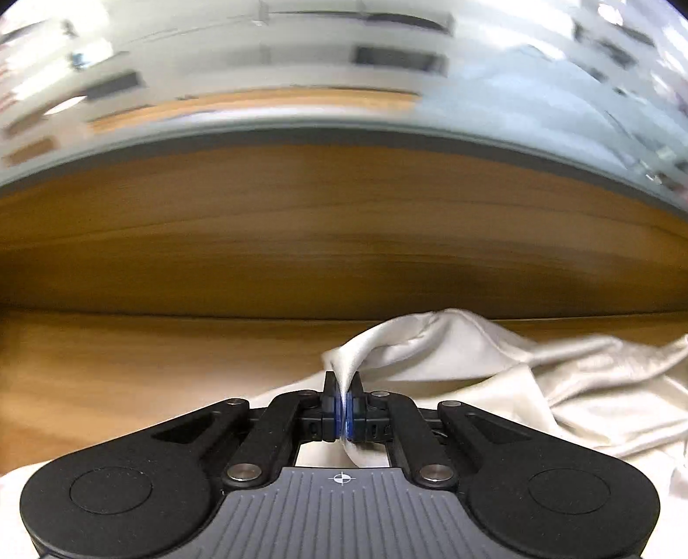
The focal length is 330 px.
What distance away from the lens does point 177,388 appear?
0.578 feet

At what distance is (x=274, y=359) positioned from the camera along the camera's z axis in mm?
197

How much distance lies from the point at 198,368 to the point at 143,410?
0.047 metres

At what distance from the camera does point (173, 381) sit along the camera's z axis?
0.589ft

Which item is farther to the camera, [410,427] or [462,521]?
[410,427]

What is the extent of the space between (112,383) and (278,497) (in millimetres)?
191

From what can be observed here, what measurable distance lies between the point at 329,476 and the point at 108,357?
0.210 m

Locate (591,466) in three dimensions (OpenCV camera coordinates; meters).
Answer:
(0.059, 0.043, 0.050)

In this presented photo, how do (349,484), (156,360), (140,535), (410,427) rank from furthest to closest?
(156,360), (410,427), (349,484), (140,535)

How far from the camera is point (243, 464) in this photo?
0.059m

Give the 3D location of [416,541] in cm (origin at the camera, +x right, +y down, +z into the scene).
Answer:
(1.2, 4.4, 4.1)

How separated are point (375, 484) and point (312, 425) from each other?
0.038 metres

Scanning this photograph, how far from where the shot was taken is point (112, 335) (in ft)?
0.648

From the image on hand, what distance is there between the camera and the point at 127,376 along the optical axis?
0.178 meters

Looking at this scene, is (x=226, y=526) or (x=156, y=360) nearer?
(x=226, y=526)

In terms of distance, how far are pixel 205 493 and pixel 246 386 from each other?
5.46 inches

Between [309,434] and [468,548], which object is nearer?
[468,548]

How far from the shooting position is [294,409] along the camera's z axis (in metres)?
0.087

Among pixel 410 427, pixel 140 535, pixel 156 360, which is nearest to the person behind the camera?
pixel 140 535

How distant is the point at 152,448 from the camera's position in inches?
2.34

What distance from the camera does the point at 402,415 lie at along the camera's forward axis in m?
0.084

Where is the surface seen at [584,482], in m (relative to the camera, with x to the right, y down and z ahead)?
(0.053, 0.043, 0.046)

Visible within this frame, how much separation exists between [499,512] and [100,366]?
24.6cm
